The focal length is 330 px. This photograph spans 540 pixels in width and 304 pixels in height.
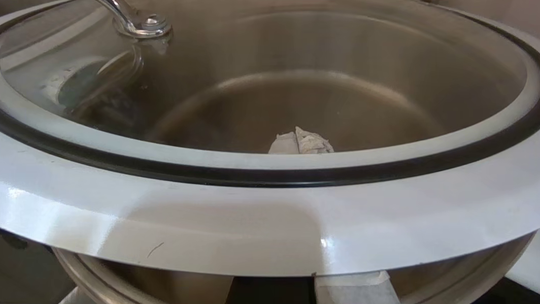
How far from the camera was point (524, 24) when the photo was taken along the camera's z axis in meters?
0.296

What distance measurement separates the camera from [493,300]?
224 millimetres

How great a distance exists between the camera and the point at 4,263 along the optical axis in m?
0.280

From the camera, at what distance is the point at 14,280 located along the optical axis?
26.8cm

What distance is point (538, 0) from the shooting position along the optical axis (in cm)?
28.0

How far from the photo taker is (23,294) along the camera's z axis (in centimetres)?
25.8

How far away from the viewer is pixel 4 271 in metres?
0.275
